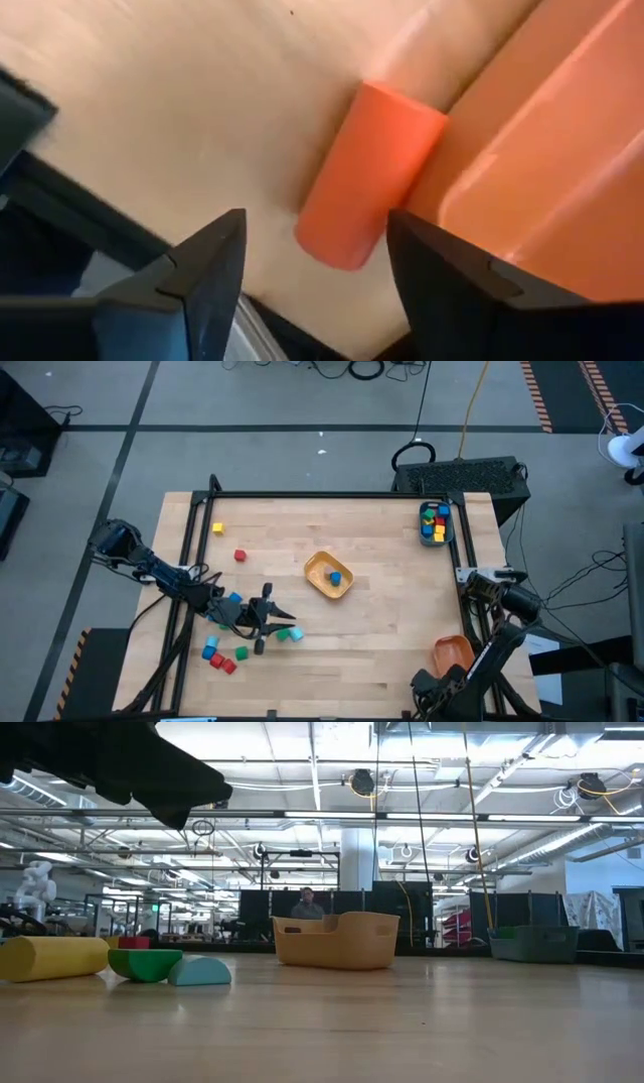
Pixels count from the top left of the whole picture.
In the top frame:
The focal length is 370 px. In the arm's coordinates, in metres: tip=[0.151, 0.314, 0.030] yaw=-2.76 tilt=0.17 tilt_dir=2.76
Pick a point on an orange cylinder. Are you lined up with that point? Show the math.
Orange cylinder: pixel (369, 175)
Where the gripper would land: (306, 185)
Offset right in the picture: about 0.017 m
Offset up in the picture: about 0.009 m
Picture right, in the arm's axes = (cos(yaw), sin(yaw)) = (cos(-2.76), sin(-2.76)) = (-0.928, -0.372)
Picture up, in the arm's axes = (-sin(yaw), cos(yaw)) = (0.372, -0.928)
Move = offset right * picture right + offset up * picture up = 0.017 * (-0.928, -0.372) + 0.009 * (0.372, -0.928) = (-0.012, -0.015) m
Goal = tip + move = (0.151, 0.314) + (-0.012, -0.015) = (0.139, 0.299) m
Length of the move = sqrt((-0.012)^2 + (-0.015)^2) = 0.019 m
Lined up (within 0.02 m)? 0.019 < 0.02, so yes
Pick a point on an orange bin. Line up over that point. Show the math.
Orange bin: pixel (553, 168)
Where the gripper would land: (306, 185)
Offset right in the picture: about 0.102 m
Offset up in the picture: about -0.004 m
Picture right, in the arm's axes = (cos(yaw), sin(yaw)) = (cos(-2.76), sin(-2.76)) = (-0.928, -0.372)
Picture up, in the arm's axes = (-sin(yaw), cos(yaw)) = (0.372, -0.928)
Move = offset right * picture right + offset up * picture up = 0.102 * (-0.928, -0.372) + (-0.004) * (0.372, -0.928) = (-0.096, -0.034) m
Goal = tip + move = (0.151, 0.314) + (-0.096, -0.034) = (0.055, 0.280) m
Length of the move = sqrt((-0.096)^2 + (-0.034)^2) = 0.102 m
Lined up already (within 0.02 m)? 0.102 >= 0.02, so no
